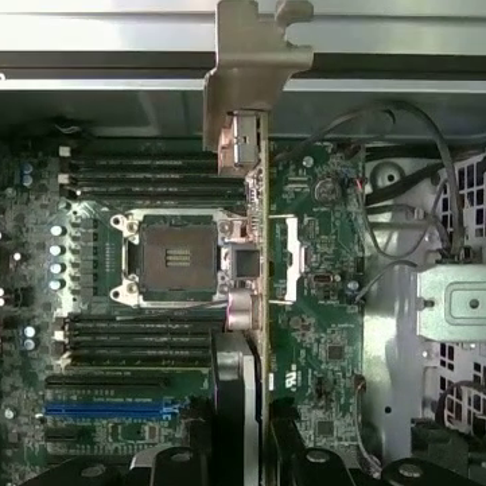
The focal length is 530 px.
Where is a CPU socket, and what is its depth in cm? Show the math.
Position in the image: (177, 265)
Edges: (177, 209), (177, 307)
Size in pixels = 307 - 209 = 98 px
Physical size ≈ 7.5 cm
Depth = focal length × physical size / size in pixels = 530 × 7.5 / 98 = 40.6 cm
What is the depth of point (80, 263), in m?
0.406
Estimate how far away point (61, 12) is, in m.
0.428
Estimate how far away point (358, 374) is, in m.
0.407
